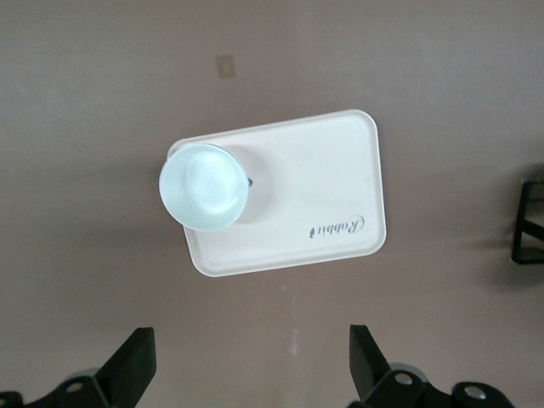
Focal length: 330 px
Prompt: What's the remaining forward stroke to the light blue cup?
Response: 32.1 cm

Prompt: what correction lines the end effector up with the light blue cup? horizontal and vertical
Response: 9.5 cm to the left, then 7.4 cm up

